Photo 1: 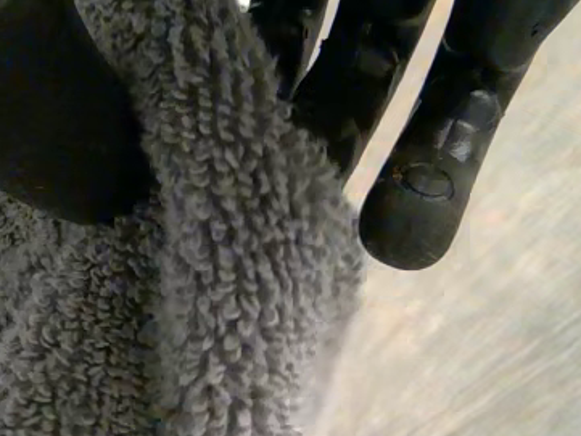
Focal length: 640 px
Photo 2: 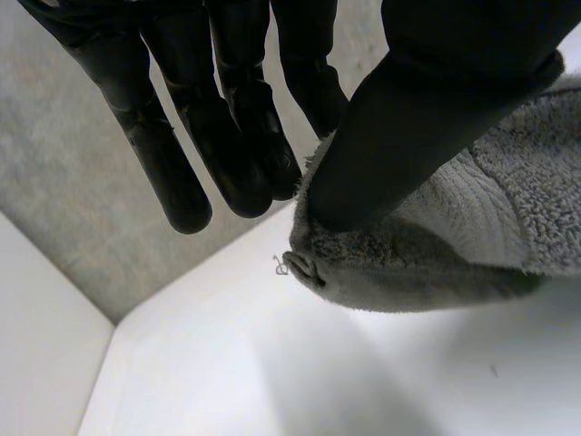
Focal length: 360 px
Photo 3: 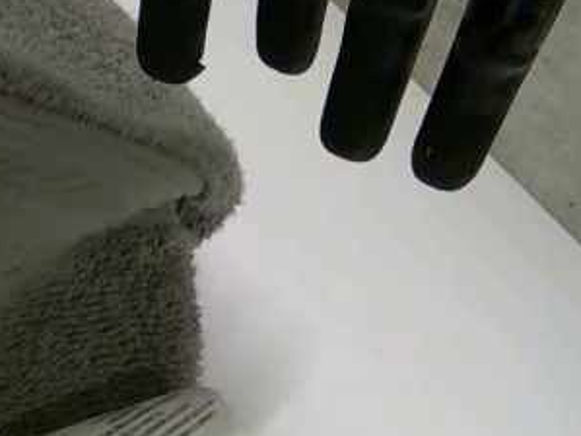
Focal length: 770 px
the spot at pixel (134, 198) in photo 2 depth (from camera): 641 mm
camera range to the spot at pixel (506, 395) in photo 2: 218 mm
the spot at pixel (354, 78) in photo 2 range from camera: 684 mm
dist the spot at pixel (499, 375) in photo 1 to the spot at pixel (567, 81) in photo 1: 326 mm
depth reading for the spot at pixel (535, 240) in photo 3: 667 mm
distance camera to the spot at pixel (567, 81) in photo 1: 738 mm
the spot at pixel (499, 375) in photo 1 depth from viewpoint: 674 mm
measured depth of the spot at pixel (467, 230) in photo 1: 735 mm
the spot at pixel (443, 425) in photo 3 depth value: 427 mm
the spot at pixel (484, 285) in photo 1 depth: 708 mm
